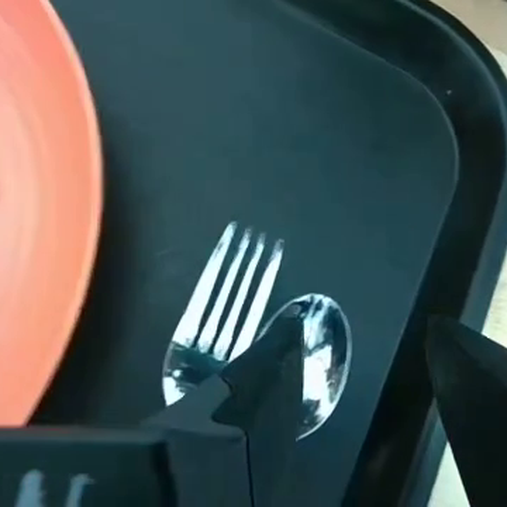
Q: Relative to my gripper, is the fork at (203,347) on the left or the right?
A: left
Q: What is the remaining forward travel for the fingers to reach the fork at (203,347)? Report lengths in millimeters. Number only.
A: 44
